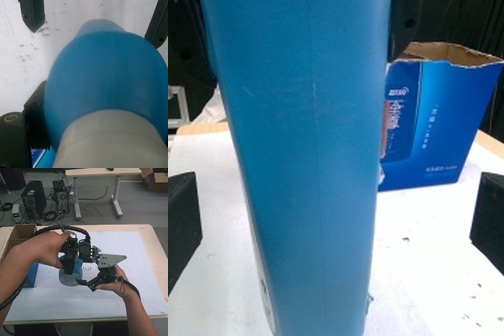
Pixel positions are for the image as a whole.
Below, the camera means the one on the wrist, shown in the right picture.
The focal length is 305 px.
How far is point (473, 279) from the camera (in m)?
0.275
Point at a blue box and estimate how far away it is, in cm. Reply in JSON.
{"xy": [431, 126], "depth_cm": 35.1}
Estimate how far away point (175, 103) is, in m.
1.879
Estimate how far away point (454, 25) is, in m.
1.930
